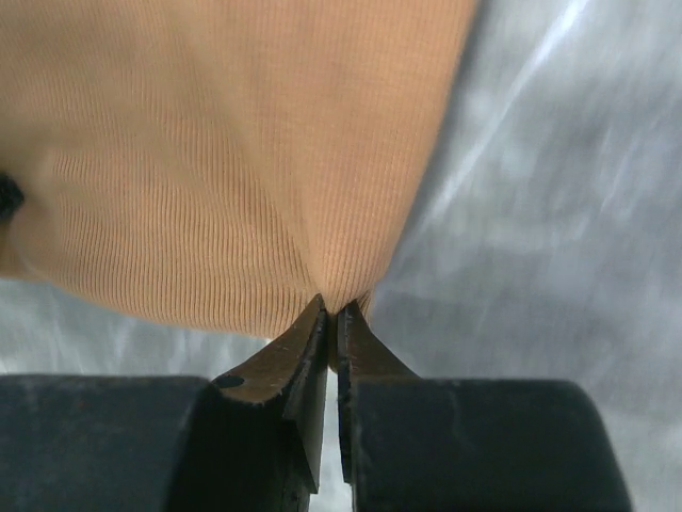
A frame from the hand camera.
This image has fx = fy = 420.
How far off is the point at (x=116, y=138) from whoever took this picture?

approx. 6 inches

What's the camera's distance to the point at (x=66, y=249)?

approx. 6 inches

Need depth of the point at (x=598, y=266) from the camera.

approx. 5 inches

